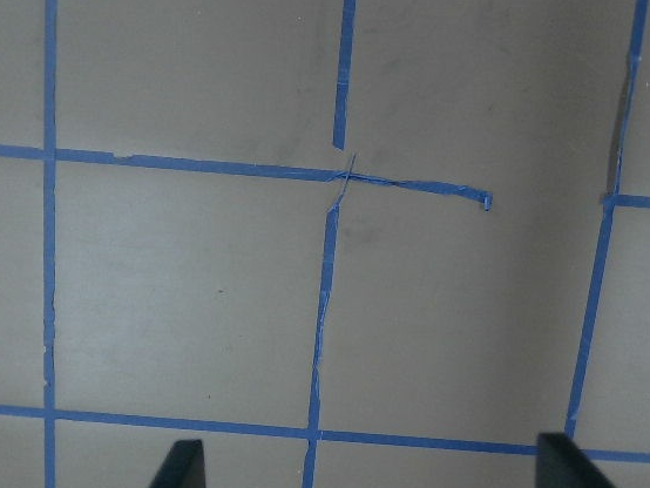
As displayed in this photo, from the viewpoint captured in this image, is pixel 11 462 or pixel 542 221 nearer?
pixel 542 221

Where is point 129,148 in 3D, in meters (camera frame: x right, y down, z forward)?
(-0.166, -0.081, 0.464)

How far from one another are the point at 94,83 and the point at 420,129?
27.5 centimetres

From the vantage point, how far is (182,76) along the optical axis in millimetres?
455

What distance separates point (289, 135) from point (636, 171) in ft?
0.978

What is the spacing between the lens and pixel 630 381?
0.496 metres

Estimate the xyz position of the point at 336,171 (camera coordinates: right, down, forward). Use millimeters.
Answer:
(10, -62, 467)

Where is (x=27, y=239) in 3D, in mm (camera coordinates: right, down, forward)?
(-261, -4, 477)

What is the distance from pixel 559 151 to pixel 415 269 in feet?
0.512

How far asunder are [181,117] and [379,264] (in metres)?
0.211

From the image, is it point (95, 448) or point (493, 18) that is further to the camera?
point (95, 448)

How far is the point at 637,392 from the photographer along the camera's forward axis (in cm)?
49.8

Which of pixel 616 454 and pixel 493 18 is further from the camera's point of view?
pixel 616 454

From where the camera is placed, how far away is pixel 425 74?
45.4cm

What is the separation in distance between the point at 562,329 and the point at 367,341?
17.6cm

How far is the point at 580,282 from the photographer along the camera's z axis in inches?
18.96

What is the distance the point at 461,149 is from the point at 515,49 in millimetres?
90

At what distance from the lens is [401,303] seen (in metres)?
0.485

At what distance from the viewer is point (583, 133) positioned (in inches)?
18.13

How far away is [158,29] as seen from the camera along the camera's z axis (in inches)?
17.68

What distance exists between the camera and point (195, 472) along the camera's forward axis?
13.5 centimetres
